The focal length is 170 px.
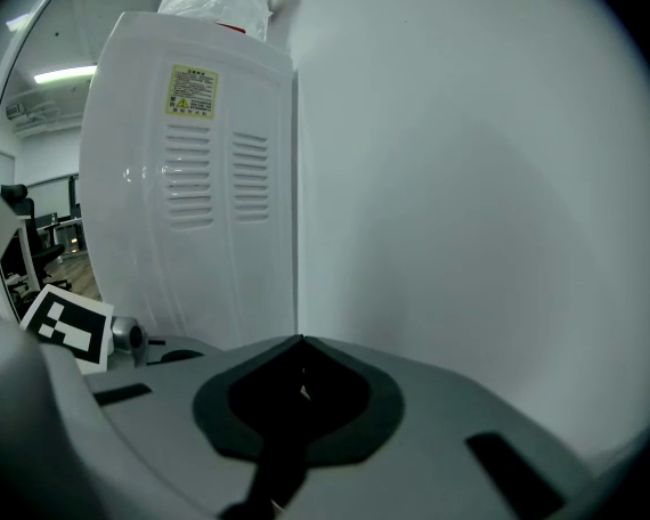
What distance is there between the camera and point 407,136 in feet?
0.459

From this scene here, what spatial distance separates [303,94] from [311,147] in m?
0.097

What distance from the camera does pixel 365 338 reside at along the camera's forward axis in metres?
0.229

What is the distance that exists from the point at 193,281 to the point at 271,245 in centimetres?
11.8

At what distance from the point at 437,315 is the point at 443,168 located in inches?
5.61

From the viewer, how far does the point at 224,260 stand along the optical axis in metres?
0.197

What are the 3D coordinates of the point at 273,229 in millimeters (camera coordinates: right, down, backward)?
(-76, -44, -242)

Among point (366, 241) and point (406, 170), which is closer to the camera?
point (406, 170)

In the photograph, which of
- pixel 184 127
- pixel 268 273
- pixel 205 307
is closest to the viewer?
pixel 184 127

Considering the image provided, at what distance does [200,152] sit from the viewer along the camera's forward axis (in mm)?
141

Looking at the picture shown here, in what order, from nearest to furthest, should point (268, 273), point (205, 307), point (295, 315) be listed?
point (205, 307), point (268, 273), point (295, 315)

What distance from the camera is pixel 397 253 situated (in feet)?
0.583

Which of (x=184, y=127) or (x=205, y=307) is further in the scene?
(x=205, y=307)

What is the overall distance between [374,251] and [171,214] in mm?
228

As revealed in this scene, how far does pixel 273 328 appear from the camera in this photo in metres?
0.286

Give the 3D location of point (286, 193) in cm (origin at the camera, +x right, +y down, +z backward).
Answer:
(-5.6, -10.0, -24.3)

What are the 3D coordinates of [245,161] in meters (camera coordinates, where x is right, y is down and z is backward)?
(-0.098, -0.124, -0.184)

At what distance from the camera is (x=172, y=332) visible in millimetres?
160

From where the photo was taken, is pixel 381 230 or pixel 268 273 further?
pixel 268 273

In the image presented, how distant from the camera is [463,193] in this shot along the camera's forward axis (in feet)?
0.407

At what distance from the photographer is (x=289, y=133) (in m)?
0.216

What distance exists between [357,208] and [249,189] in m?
0.138

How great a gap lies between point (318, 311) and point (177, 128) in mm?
314
